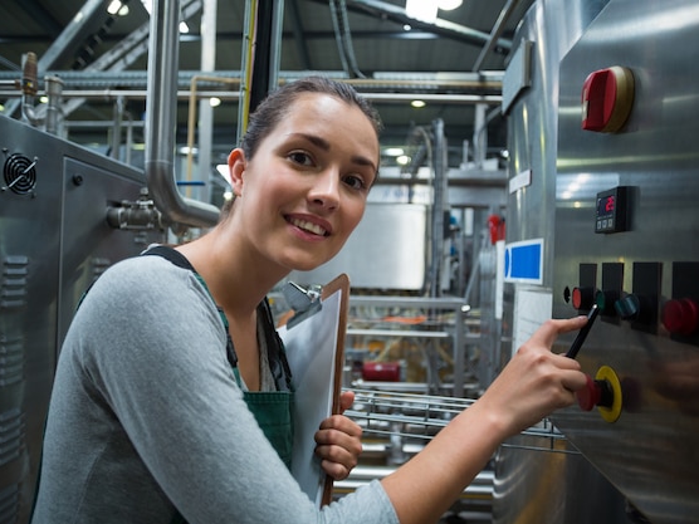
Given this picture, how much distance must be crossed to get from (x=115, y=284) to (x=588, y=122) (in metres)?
0.61

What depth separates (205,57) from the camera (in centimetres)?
259

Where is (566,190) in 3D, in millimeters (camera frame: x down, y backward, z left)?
(-114, -791, -346)

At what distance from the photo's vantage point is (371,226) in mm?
3173

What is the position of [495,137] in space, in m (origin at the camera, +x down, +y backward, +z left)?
(-1.83, -7.27, -2.15)

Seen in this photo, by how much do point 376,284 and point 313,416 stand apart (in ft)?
8.03

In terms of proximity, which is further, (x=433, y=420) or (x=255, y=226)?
(x=433, y=420)

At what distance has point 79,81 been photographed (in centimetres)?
242

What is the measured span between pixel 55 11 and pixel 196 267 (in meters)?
1.84

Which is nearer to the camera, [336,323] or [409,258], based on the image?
[336,323]

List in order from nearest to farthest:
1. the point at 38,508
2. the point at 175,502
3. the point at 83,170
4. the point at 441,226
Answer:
the point at 175,502
the point at 38,508
the point at 83,170
the point at 441,226

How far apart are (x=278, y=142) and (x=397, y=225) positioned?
8.36ft

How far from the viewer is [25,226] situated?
4.07 ft

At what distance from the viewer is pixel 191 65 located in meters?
2.89

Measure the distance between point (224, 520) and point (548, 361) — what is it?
1.27 feet

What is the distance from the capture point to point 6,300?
118cm

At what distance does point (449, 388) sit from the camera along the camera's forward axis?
3.03m

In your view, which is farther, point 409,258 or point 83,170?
point 409,258

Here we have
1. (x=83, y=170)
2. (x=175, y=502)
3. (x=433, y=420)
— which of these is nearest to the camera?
(x=175, y=502)

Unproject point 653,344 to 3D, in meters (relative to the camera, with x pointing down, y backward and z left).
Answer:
(0.09, -0.54, -0.33)

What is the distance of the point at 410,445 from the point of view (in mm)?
2324

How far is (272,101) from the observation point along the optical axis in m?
0.73

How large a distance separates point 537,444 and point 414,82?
168 centimetres
